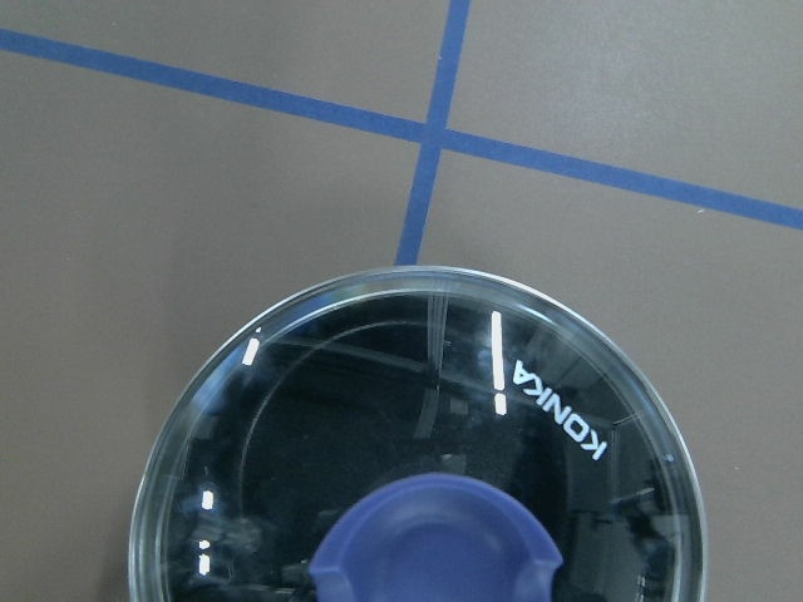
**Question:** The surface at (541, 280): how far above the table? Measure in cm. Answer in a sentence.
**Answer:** It's 0.0 cm up.

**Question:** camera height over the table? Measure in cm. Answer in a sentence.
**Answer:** It's 27.5 cm up.

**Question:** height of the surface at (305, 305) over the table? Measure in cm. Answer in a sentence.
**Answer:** Its height is 3.9 cm.

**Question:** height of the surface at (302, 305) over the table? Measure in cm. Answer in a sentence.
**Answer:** Its height is 3.9 cm.

